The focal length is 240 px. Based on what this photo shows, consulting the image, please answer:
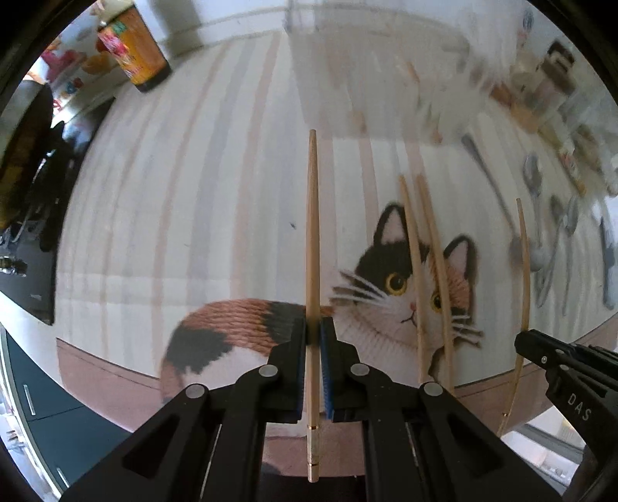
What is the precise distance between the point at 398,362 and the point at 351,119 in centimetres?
20.4

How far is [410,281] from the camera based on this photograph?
0.159 metres

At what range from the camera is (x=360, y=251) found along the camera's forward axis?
16.4cm

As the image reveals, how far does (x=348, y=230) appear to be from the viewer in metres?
0.167

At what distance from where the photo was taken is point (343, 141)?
18.1cm

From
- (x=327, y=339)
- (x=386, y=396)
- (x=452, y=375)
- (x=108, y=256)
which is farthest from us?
(x=108, y=256)

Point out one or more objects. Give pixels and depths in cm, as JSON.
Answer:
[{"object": "cat mat", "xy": [231, 321], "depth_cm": 16.0}]

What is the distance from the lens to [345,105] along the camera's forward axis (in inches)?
7.33

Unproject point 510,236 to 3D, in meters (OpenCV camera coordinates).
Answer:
(0.185, -0.023, 0.161)

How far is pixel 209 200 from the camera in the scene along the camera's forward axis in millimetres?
176

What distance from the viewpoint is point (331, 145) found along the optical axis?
0.180m

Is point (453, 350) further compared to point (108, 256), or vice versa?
point (108, 256)

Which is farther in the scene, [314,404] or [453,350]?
[453,350]

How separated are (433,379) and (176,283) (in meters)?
0.212

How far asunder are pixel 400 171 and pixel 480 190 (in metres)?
0.083

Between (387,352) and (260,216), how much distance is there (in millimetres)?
135

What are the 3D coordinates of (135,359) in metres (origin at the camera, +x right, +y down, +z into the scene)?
(-0.157, 0.087, 0.155)

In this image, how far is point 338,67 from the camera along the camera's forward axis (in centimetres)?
19.9
